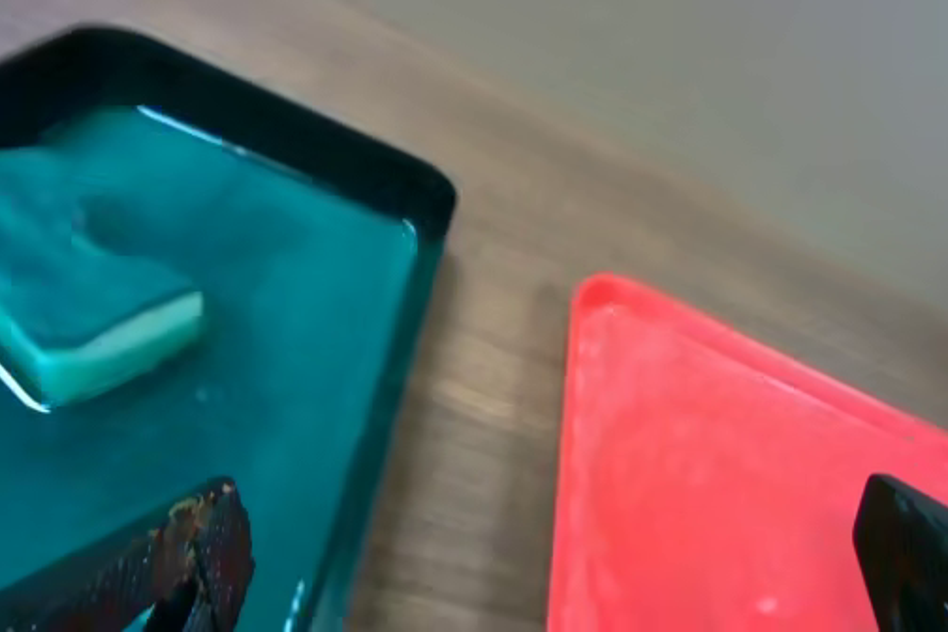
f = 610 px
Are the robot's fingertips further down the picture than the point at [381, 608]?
no
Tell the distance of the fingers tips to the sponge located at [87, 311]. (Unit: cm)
18.2
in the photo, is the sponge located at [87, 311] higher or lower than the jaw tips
higher
